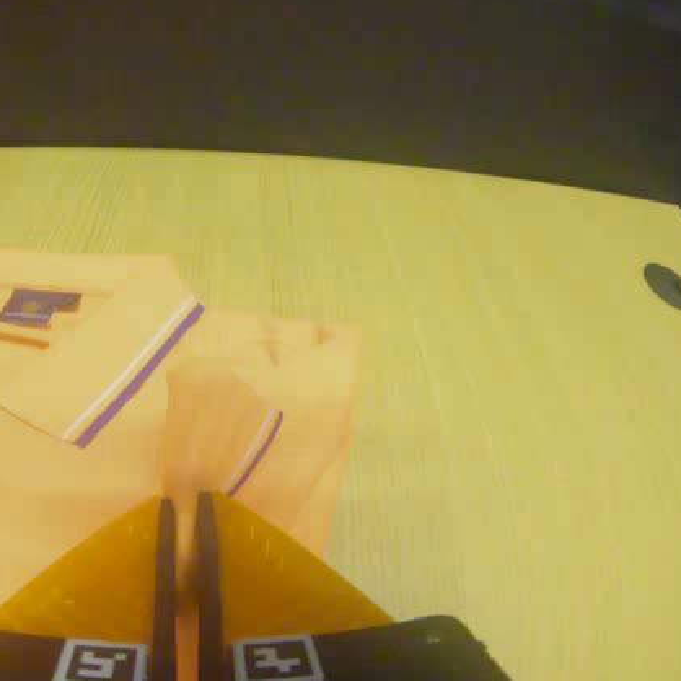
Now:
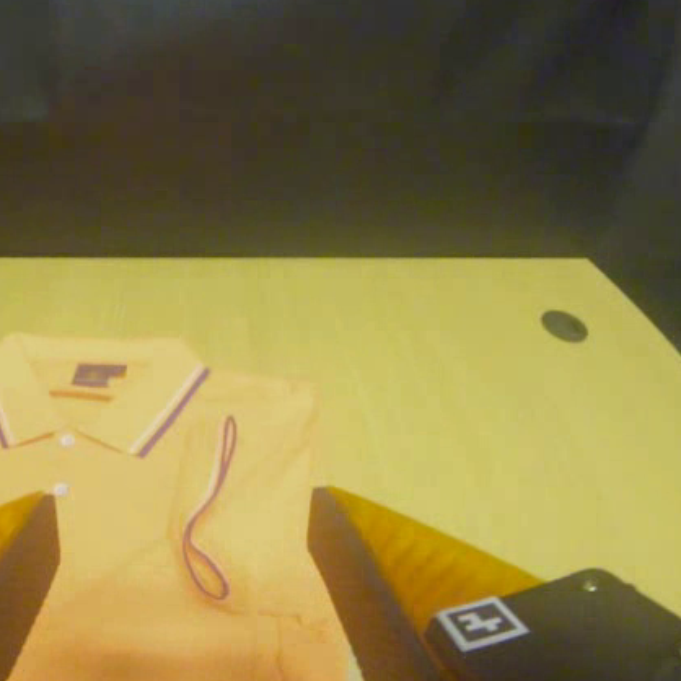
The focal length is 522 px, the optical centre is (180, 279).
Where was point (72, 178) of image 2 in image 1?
[36, 44]
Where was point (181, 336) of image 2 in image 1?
[168, 254]
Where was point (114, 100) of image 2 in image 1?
out of view
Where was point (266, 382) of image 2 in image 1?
[283, 329]
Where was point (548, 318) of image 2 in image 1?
[651, 273]
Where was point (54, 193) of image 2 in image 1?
[14, 65]
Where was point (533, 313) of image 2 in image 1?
[634, 264]
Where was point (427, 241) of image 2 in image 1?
[501, 156]
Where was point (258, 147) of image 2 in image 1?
[288, 4]
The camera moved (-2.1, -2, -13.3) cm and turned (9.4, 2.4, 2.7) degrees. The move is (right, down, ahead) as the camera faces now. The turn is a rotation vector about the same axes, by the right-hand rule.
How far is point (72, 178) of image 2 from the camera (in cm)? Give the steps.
Same point in image 1: (36, 44)
Lens distortion: too large to triangulate
Depth by eye ≈ 48.6 cm
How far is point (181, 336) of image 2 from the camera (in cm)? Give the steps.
Same point in image 1: (168, 254)
Lens distortion: too large to triangulate
Depth by eye ≈ 43.8 cm
